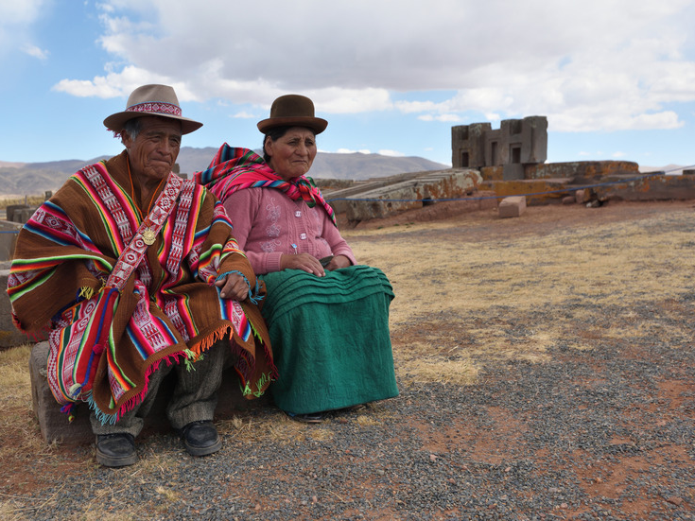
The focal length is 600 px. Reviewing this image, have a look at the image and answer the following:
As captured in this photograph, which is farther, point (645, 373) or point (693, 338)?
point (693, 338)

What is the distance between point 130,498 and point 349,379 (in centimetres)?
124

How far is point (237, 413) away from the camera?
3.27 meters

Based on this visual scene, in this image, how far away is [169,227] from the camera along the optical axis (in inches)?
114

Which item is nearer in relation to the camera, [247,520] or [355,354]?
[247,520]

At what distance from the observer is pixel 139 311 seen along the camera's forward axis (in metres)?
2.71

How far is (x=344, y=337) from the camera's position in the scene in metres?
3.19

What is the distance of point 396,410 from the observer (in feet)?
11.0

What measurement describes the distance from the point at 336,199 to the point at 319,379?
11778 mm

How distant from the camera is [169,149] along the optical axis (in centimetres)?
290

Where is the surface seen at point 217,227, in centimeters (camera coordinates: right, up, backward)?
(-66, 17, -306)

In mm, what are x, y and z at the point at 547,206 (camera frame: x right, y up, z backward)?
(5192, 1405, -15914)

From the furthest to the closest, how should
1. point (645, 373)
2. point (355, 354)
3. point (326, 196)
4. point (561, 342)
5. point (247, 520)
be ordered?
point (326, 196) > point (561, 342) > point (645, 373) > point (355, 354) > point (247, 520)

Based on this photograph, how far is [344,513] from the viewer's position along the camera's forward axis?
7.44 ft

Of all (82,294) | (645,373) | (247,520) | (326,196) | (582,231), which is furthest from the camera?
(326,196)

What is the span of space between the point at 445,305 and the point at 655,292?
6.93ft

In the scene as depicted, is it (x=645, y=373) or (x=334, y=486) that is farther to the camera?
(x=645, y=373)

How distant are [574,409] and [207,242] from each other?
84.6 inches

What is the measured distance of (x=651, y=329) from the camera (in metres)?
4.88

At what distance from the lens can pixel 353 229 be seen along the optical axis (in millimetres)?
14875

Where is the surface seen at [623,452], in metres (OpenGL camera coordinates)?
(1.25, -0.87, -2.78)

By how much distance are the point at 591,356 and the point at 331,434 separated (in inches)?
86.2

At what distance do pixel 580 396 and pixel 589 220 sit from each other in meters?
10.1
